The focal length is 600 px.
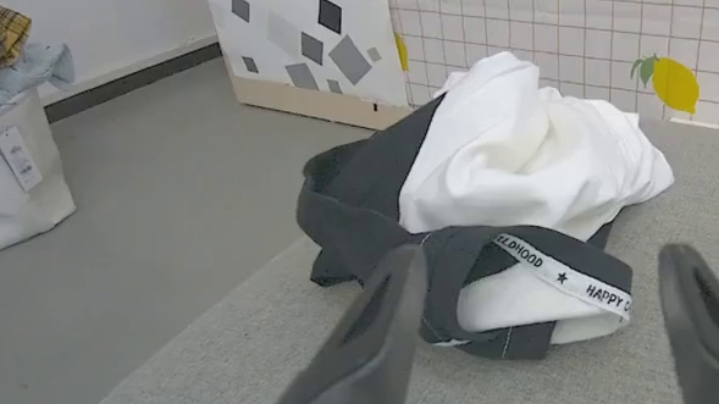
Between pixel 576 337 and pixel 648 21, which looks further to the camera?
pixel 648 21

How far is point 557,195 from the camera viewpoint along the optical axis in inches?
10.46

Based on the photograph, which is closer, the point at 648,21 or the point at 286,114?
the point at 648,21

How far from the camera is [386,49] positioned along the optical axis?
129.1 centimetres

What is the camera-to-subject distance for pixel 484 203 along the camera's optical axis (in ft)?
0.900

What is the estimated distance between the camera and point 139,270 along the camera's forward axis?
1168mm

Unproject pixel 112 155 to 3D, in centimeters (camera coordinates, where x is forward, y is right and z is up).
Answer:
(161.9, -57.2, 10.9)

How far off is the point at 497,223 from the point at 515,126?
0.189 ft

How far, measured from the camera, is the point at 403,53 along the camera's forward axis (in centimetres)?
127.4

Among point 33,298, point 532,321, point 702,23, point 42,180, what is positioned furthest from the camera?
point 42,180

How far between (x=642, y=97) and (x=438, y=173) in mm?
839

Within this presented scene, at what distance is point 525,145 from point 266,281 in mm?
190

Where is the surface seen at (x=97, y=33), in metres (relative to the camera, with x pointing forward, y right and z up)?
(1.831, -0.683, 0.449)

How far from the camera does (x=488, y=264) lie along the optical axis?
0.878ft

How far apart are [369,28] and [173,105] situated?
748mm

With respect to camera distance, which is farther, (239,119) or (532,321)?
(239,119)

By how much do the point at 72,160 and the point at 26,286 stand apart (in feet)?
1.692

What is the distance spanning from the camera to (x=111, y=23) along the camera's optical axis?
6.070 feet

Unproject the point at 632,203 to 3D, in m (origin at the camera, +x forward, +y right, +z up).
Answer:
(0.368, 0.175, 0.000)

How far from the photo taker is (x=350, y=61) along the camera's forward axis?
4.501ft

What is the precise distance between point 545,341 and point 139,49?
1862mm

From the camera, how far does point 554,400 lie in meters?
0.259

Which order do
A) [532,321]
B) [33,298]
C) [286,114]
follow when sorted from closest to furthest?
[532,321] → [33,298] → [286,114]
